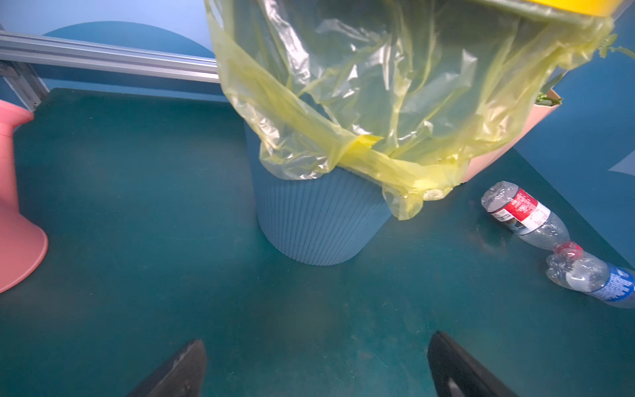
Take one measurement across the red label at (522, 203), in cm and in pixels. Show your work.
Real span ≈ 4.5 cm
Edges: (513, 216), (529, 195)
Span in the image = √((529 − 513)² + (216 − 195)²) = 26 px
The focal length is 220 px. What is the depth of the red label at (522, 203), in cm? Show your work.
Depth = focal length × real span ÷ span in the image = 220 × 4.5 ÷ 26 = 38.1 cm
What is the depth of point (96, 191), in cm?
32.1
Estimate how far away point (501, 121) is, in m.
0.132
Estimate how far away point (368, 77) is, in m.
0.107
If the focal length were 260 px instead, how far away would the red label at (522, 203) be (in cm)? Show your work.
Depth = focal length × real span ÷ span in the image = 260 × 4.5 ÷ 26 = 45.0 cm
